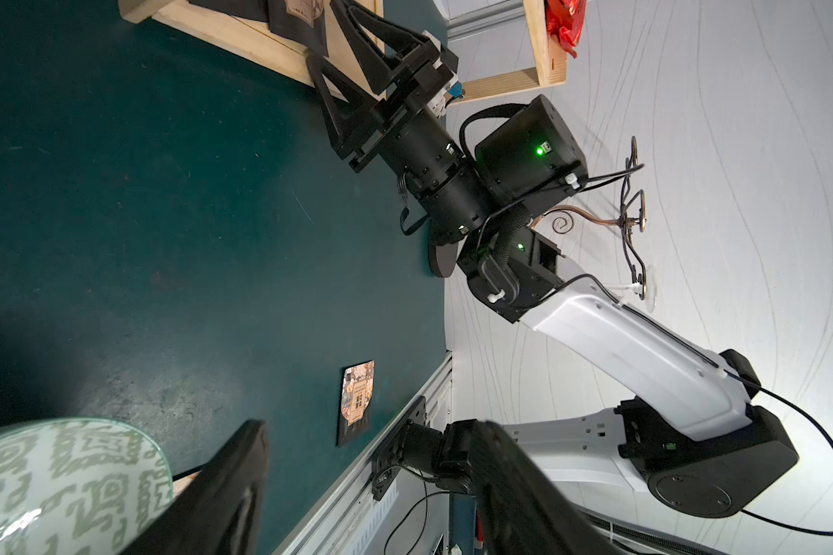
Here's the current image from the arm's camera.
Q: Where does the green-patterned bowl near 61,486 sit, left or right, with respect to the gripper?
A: Left
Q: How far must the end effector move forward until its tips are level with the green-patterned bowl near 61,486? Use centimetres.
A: ~3.5 centimetres
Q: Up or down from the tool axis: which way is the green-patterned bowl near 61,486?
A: Down
